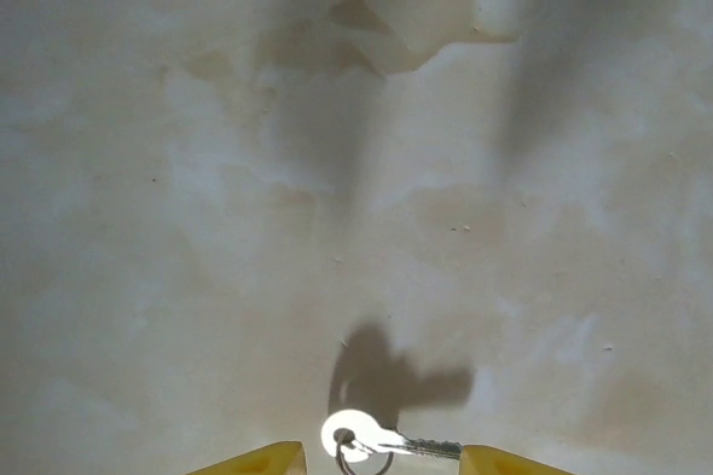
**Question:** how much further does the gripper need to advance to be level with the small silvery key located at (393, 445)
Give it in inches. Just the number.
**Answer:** 0.8

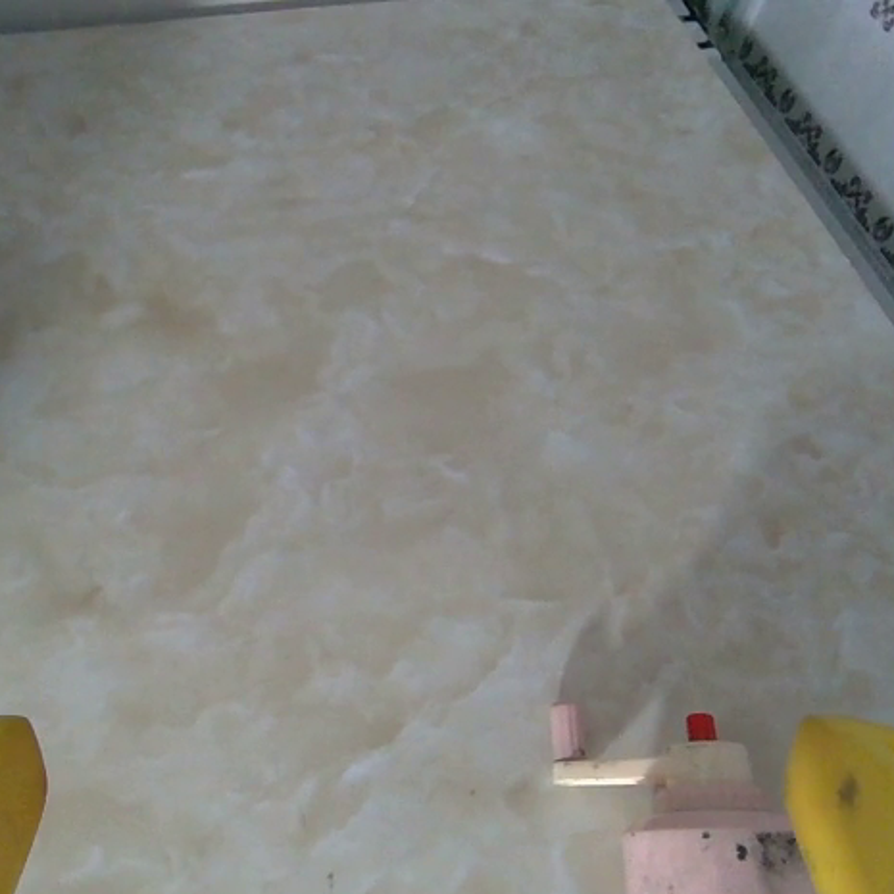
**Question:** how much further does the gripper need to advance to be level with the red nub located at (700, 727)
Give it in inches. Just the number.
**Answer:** 4.3

